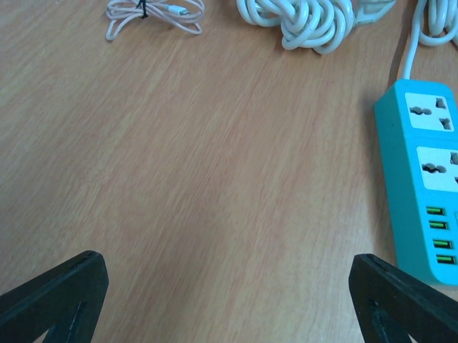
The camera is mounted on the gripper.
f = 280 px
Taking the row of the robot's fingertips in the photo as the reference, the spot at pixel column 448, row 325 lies below it.
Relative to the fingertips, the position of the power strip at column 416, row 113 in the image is higher.
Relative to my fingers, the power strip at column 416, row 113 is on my right.
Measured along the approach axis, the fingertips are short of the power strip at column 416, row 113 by 14.9 centimetres.
